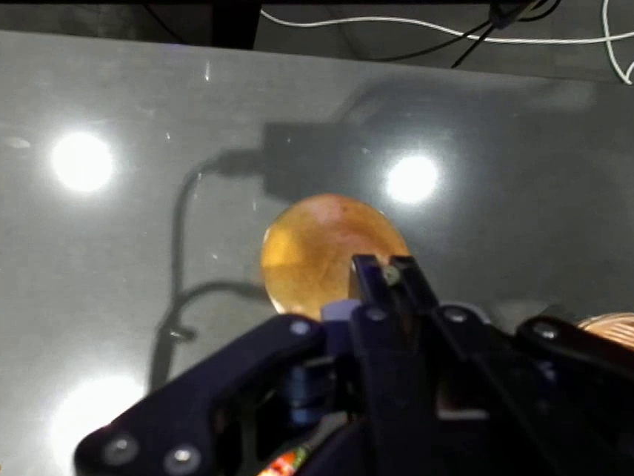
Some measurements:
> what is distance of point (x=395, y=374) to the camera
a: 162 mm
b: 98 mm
b
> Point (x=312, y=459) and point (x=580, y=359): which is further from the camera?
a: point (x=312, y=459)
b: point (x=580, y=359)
b
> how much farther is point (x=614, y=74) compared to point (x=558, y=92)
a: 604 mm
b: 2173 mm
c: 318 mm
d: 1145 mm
d
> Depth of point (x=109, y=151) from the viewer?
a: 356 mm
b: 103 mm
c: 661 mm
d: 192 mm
a
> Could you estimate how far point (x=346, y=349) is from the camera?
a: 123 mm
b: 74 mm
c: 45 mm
a
